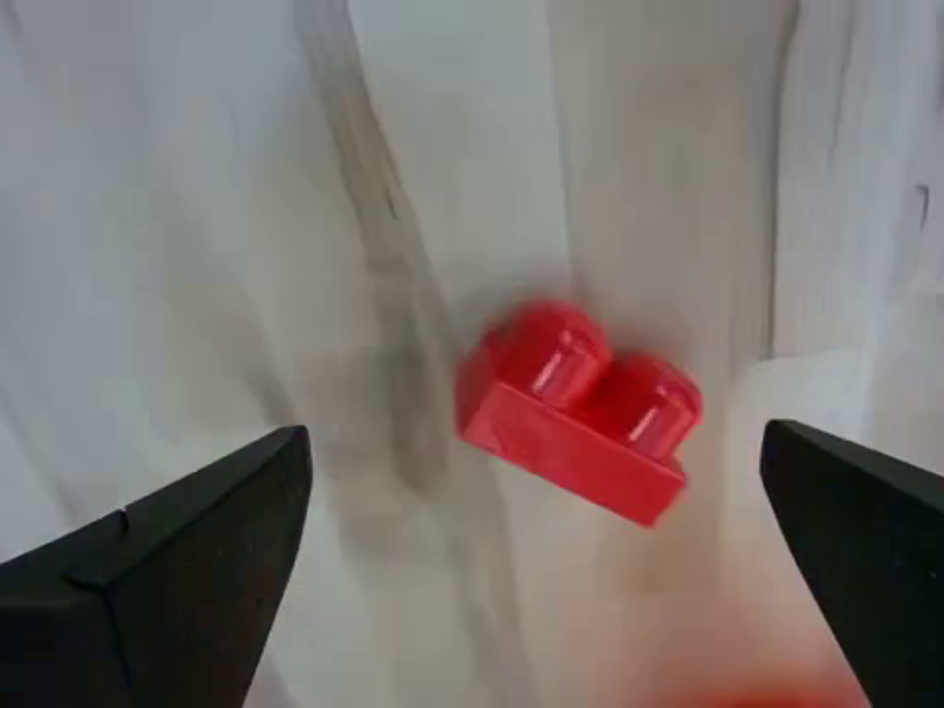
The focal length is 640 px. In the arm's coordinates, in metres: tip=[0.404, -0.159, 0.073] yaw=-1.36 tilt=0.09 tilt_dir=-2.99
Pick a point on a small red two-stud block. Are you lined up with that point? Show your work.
Small red two-stud block: at (579, 410)
Going straight down, the gripper lands at: (536, 323)
Offset right in the picture ≈ 0.011 m
Offset up in the picture ≈ -0.020 m
Picture right, in the arm's axes = (cos(yaw), sin(yaw)) = (cos(-1.36), sin(-1.36)) = (0.209, -0.978)
Picture up, in the arm's axes = (-sin(yaw), cos(yaw)) = (0.978, 0.209)
Move = offset right × picture right + offset up × picture up = 0.011 × (0.209, -0.978) + (-0.020) × (0.978, 0.209) = (-0.017, -0.015) m
Target = tip + move = (0.404, -0.159) + (-0.017, -0.015) = (0.387, -0.174) m
Length of the move = √((-0.017)² + (-0.015)²) = 0.023 m
Lined up (within 0.02 m)? 0.023 ≥ 0.02, so no
